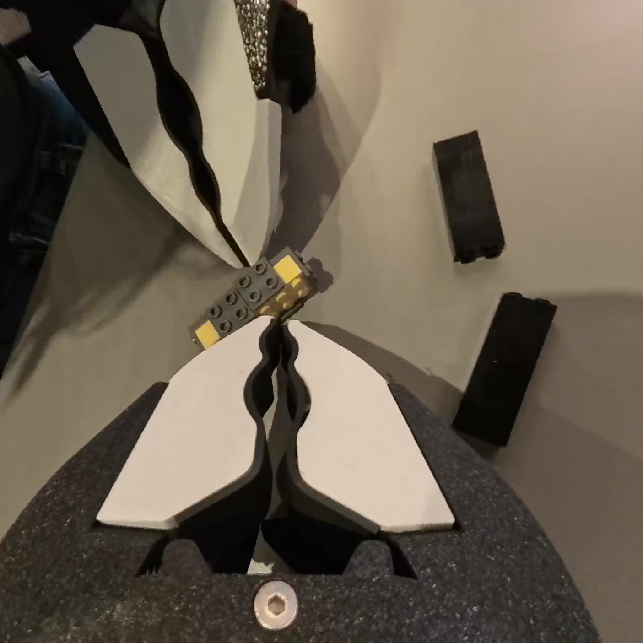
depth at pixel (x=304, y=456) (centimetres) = 7.3
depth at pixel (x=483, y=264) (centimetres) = 14.6
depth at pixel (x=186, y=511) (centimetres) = 6.0
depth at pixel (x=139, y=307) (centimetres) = 17.9
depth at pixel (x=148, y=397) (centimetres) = 8.4
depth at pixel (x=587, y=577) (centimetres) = 10.9
